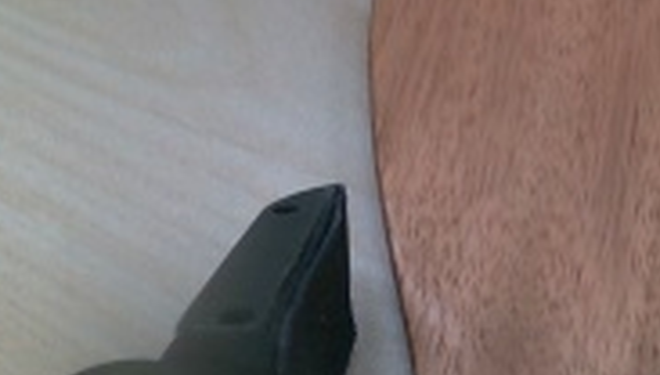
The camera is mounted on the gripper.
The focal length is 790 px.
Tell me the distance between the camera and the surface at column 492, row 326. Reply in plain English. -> Looking through the camera, the surface at column 492, row 326 is about 0.103 m away.
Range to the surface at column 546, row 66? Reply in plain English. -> From where the picture was taken, the surface at column 546, row 66 is about 0.119 m away.
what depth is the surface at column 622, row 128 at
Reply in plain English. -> From where the picture was taken, the surface at column 622, row 128 is about 0.113 m away.
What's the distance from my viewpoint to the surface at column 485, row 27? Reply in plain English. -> The depth at the surface at column 485, row 27 is 0.124 m.
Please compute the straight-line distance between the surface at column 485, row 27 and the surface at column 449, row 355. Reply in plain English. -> The surface at column 485, row 27 and the surface at column 449, row 355 sit about 0.054 m from each other.
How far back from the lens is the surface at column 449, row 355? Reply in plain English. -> The z-distance from the camera to the surface at column 449, row 355 is 0.101 m.
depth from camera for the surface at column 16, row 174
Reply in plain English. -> In camera coordinates, the surface at column 16, row 174 has a depth of 0.131 m.
